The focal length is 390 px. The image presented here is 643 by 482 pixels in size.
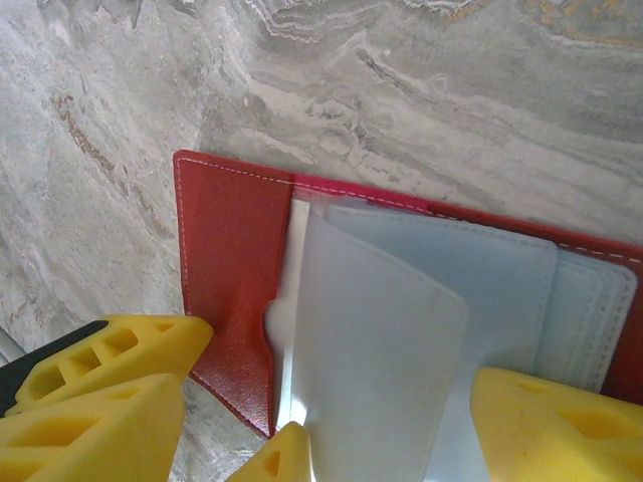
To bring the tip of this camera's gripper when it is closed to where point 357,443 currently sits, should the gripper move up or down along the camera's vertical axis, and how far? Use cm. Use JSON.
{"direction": "down", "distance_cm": 2.1}

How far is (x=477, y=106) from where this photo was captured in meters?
0.090

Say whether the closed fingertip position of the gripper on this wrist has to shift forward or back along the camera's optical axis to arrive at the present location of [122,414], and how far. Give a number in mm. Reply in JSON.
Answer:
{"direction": "back", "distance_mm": 22}

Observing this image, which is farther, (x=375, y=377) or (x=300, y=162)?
(x=300, y=162)

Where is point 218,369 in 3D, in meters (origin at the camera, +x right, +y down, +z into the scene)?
(-0.045, 0.055, 0.168)

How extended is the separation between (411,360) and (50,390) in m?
0.121

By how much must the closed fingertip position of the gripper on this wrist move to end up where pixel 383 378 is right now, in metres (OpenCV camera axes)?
(0.015, 0.000, 0.009)

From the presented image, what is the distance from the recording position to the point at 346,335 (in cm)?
10.6

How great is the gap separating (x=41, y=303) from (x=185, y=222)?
219 mm

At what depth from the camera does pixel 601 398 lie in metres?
0.073

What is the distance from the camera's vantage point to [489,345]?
0.087m

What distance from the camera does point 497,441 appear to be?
0.270ft

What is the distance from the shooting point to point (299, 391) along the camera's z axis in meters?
0.125

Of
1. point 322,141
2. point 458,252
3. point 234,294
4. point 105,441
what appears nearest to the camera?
point 105,441

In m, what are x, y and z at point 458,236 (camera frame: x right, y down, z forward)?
(0.030, -0.001, 0.087)

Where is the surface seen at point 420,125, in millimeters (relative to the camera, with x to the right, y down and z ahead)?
(25, -30, 99)

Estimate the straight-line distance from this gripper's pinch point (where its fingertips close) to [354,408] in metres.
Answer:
0.019

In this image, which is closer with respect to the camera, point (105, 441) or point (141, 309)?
point (105, 441)

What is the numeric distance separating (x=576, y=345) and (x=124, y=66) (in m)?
0.194

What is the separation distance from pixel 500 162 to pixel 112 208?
0.618ft

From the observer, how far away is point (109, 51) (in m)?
0.177

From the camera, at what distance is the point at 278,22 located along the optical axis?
11.9cm

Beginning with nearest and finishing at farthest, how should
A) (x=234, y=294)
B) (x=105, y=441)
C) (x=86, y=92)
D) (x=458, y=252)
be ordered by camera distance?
(x=105, y=441) → (x=458, y=252) → (x=234, y=294) → (x=86, y=92)

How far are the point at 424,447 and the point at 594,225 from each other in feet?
0.221

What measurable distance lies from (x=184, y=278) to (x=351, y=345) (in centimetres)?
9.4

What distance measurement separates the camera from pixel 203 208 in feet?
0.489

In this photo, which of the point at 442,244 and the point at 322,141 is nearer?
the point at 442,244
